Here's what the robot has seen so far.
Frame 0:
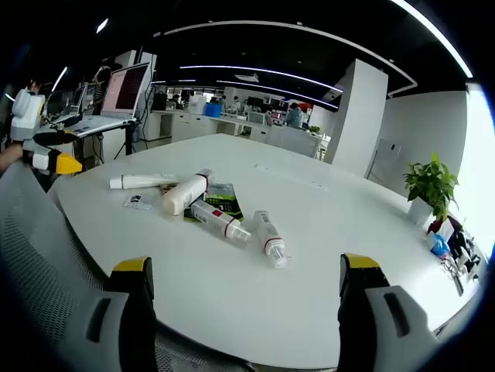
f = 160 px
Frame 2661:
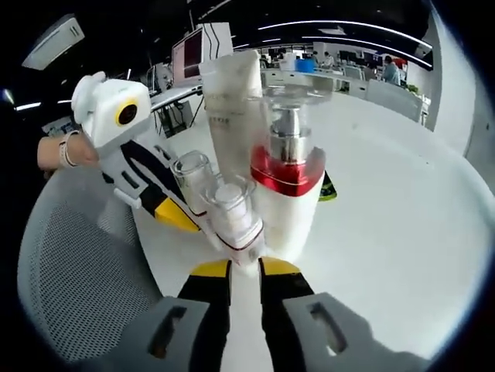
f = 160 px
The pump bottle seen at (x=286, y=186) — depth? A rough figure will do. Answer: 8 cm
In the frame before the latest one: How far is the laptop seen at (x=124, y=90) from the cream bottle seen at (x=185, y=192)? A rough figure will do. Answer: 60 cm
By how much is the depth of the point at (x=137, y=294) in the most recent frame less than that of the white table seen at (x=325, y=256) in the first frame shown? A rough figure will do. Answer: 12 cm
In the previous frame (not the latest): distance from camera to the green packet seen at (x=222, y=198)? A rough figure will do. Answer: 37 cm
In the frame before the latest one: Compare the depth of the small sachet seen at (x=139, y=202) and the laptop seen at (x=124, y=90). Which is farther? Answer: the laptop
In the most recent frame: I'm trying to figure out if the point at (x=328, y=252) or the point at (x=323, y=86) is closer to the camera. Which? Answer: the point at (x=328, y=252)
